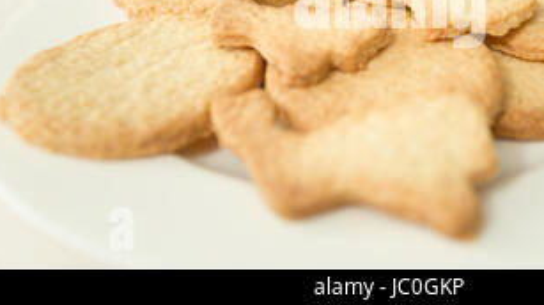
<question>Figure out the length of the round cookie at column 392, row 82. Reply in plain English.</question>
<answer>I make the round cookie at column 392, row 82 about 61 mm.</answer>
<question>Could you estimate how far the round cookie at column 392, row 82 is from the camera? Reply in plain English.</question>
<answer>It's 260 mm away.</answer>
